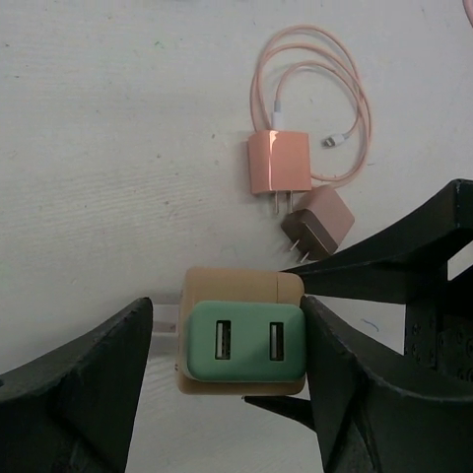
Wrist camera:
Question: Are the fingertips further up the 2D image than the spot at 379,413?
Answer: yes

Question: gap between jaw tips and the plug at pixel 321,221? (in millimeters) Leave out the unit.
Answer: 151

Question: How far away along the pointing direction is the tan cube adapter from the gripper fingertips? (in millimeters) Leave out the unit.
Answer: 20

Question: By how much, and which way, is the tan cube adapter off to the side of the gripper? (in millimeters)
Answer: 11 to the left

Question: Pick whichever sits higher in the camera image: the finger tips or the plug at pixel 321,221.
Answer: the plug at pixel 321,221

